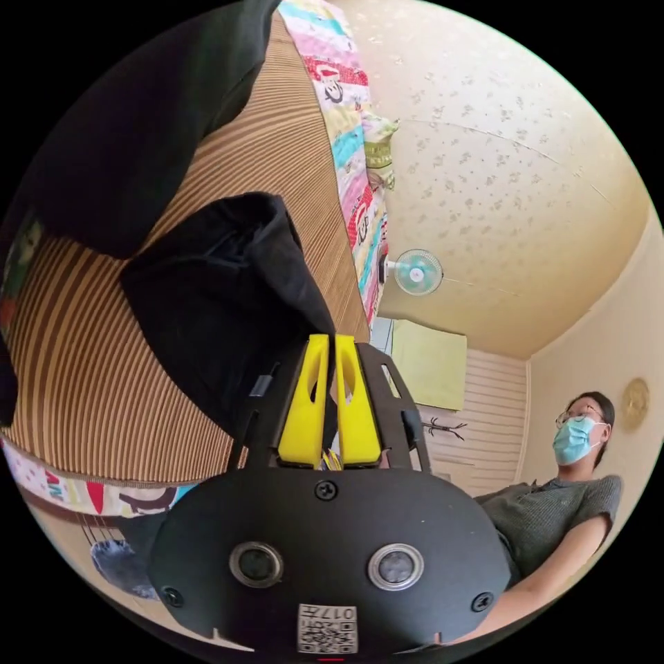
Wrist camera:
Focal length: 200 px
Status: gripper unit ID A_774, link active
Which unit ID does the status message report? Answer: A_774
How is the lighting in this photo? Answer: Bright enough to see clearly, with a warm tone
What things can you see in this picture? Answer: There is a black gripper with yellow fingers, dark cloth on a brown striped mat, colorful bedding, a fan, and a person.
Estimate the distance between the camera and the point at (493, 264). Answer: It's 108.4 centimeters away.
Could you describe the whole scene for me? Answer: A fisheye view shows a black gripper with yellow fingers reaching over black fabric on a brown striped mat with colorful patterned bedding around it. A person wearing glasses, a face mask and a grey short-sleeved top is at the lower right. Behind them is a room with pale patterned wallpaper and a fan.
